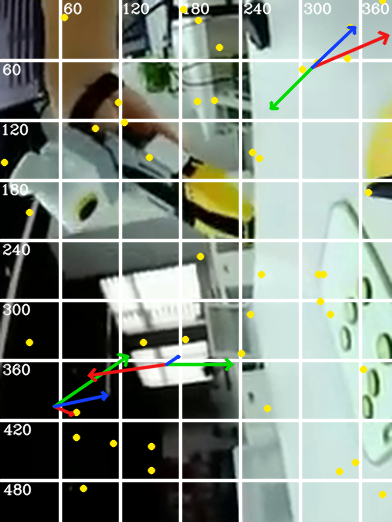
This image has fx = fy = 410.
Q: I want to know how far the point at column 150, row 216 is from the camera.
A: 4.71 meters
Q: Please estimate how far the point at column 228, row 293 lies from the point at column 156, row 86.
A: 1.73 meters
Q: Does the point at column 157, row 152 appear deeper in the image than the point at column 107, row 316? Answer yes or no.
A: No
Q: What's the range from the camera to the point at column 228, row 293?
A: 3.34 meters
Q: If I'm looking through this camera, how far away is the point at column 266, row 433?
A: 2.42 meters
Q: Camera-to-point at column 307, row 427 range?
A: 0.76 meters
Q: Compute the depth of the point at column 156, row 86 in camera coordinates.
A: 2.78 meters
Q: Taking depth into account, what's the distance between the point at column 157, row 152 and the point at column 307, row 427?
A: 0.66 meters
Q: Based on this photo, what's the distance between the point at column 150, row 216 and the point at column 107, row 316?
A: 1.68 meters
